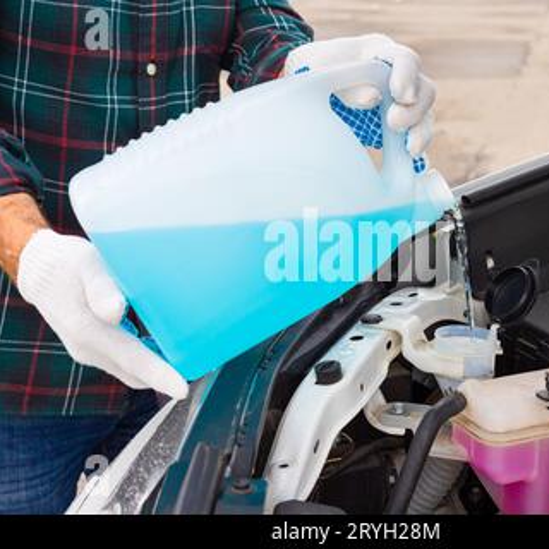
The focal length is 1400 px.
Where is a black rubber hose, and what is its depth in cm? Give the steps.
Pixel: (422, 450)
Edge pixels: (388, 513), (453, 393)
Span in pixels = sqrt((453 - 388)^2 + (513 - 393)^2) = 136 px
Physical span ≈ 11.3 cm
Distance from the camera = focal length * physical span / span in pixels = 1400 * 11.3 / 136 = 116.3 cm
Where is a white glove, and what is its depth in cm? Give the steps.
Pixel: (90, 311)
Edge pixels: (28, 242), (177, 398)
Span in pixels = sqrt((177 - 28)^2 + (398 - 242)^2) = 216 px
Physical span ≈ 17.1 cm
Distance from the camera = focal length * physical span / span in pixels = 1400 * 17.1 / 216 = 110.8 cm
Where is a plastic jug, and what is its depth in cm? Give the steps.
Pixel: (253, 213)
Edge pixels: (108, 268), (407, 155)
Span in pixels = sqrt((407 - 108)^2 + (268 - 155)^2) = 320 px
Physical span ≈ 26.0 cm
Distance from the camera = focal length * physical span / span in pixels = 1400 * 26.0 / 320 = 113.8 cm
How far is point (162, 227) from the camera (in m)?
1.101
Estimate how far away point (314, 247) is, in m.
1.168
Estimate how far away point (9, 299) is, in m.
1.415
